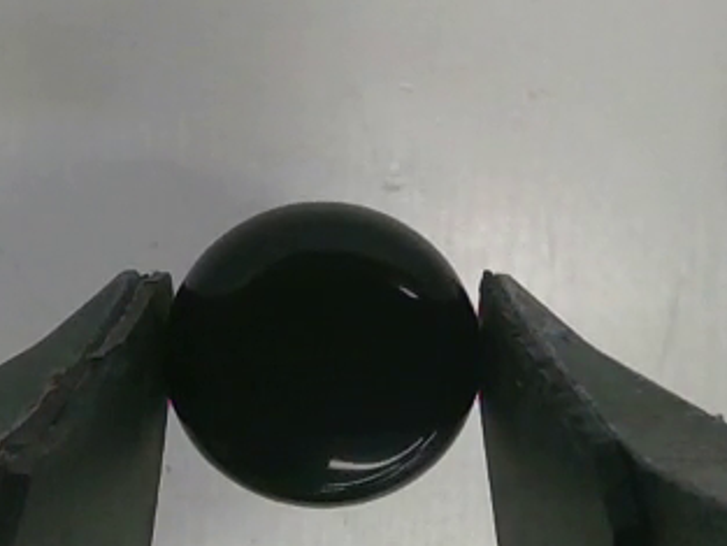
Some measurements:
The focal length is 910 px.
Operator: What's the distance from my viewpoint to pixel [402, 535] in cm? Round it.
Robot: About 22 centimetres
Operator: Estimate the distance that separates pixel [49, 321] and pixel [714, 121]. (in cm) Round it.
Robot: About 17 centimetres
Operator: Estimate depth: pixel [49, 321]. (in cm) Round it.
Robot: About 20 centimetres
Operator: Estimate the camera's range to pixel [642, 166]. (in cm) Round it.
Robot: About 22 centimetres
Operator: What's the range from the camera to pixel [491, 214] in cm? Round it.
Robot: About 22 centimetres
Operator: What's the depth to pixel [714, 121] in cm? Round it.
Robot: About 23 centimetres
